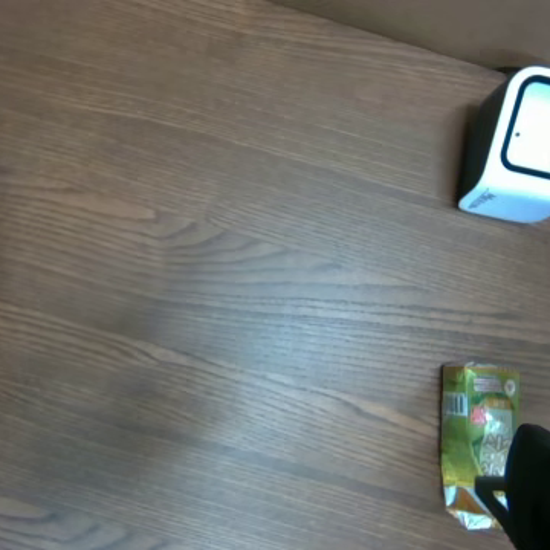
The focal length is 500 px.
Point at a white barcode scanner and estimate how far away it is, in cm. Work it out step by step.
Position in the image: (529, 142)
Edges: (510, 220), (548, 69)
Span in the image = √((548 - 510)² + (220 - 69)²) = 156 px
Real span ≈ 13.8 cm
Depth = focal length × real span / span in the image = 500 × 13.8 / 156 = 44.2 cm
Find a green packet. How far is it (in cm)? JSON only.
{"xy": [482, 387], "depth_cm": 45.2}
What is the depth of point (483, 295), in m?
0.49
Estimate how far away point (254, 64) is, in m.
0.51
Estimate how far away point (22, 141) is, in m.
0.48
